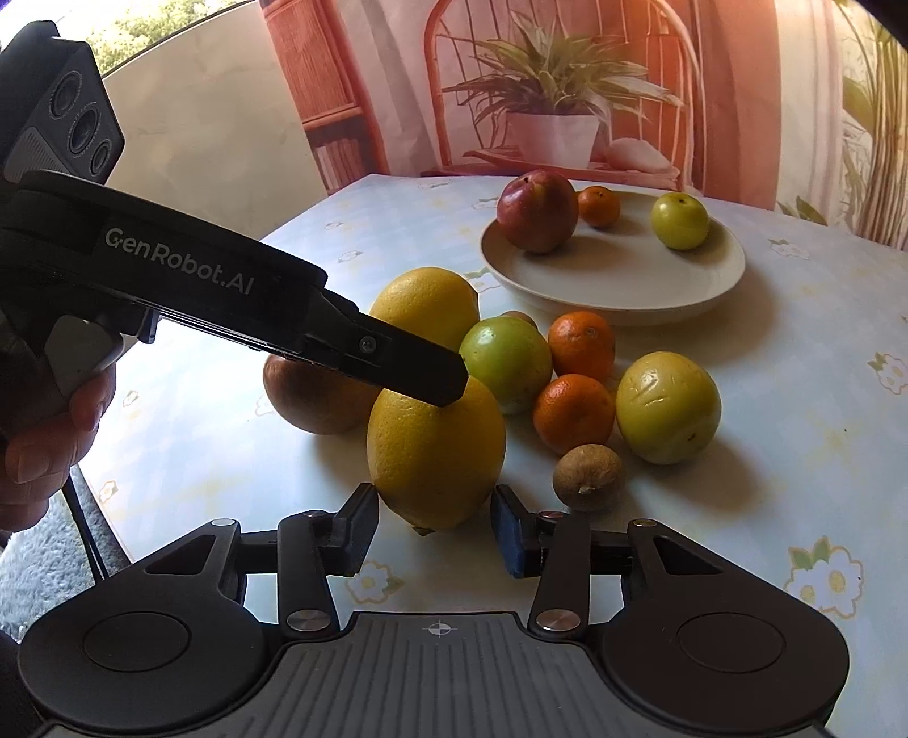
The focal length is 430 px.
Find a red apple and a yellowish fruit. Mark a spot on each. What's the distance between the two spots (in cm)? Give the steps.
Red apple: at (537, 211), depth ≈ 27.7 cm
Yellowish fruit: at (436, 462), depth ≈ 12.5 cm
Difference across the image ≈ 16.7 cm
Depth difference = 27.7 - 12.5 = 15.2 cm
Straight-line distance = √(difference across the image² + depth difference²) = √(16.7² + 15.2²) = 22.6 cm
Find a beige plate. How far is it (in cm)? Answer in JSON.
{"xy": [619, 272], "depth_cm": 27.5}
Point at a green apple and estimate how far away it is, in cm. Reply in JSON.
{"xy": [679, 218], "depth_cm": 25.8}
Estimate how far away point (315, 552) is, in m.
0.080
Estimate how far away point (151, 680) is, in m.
0.037
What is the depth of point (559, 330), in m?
0.198
